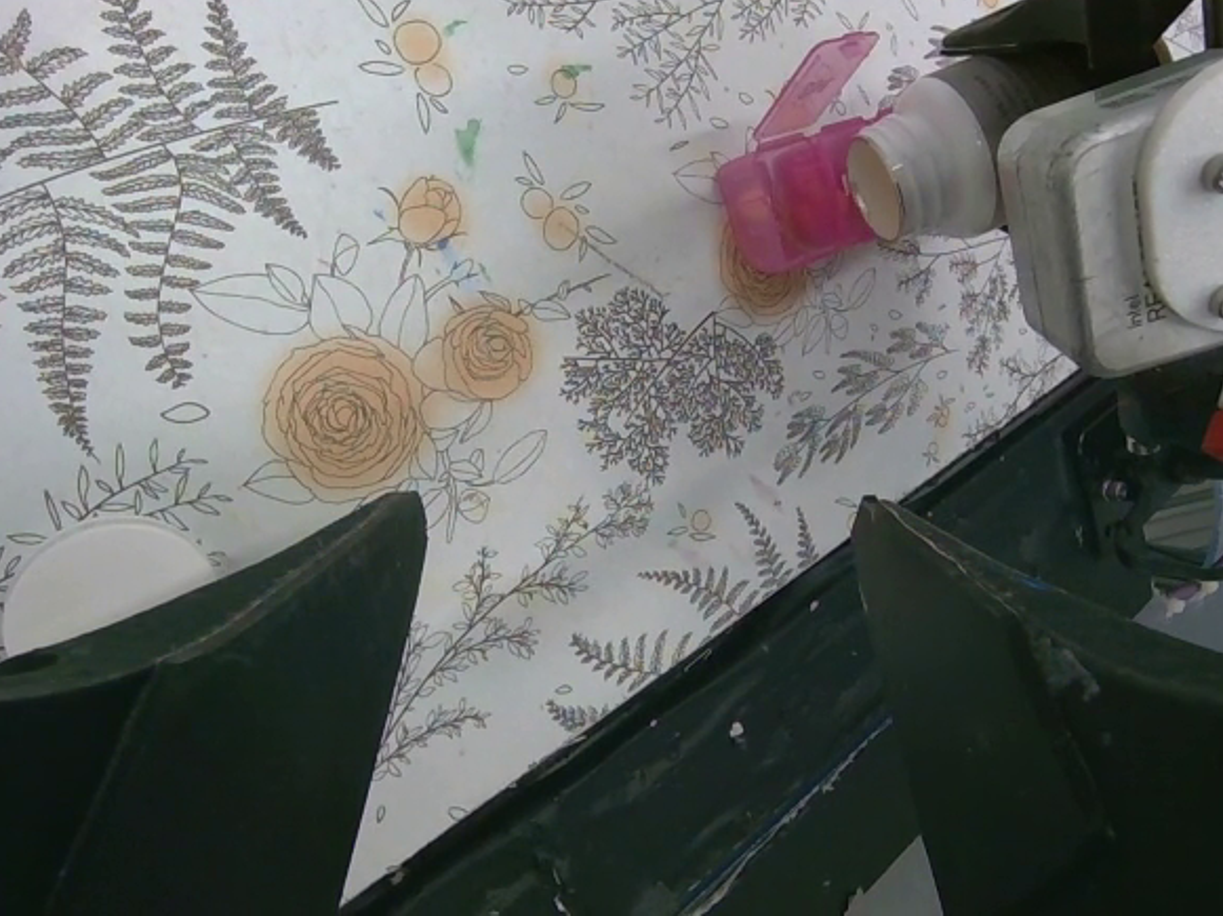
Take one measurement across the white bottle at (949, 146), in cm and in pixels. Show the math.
Real size ~ 5.6 cm
Opposite edges: (893, 239), (1001, 61)
Apparent size = sqrt((1001 - 893)**2 + (239 - 61)**2) = 208 px
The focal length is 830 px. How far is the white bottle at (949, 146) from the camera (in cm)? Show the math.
Distance from the camera = focal length * real size / apparent size = 830 * 5.6 / 208 = 22.3 cm
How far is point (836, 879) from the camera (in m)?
0.307
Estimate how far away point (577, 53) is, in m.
0.240
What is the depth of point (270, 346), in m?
0.195
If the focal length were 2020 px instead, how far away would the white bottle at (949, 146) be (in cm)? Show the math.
Distance from the camera = focal length * real size / apparent size = 2020 * 5.6 / 208 = 54.4 cm
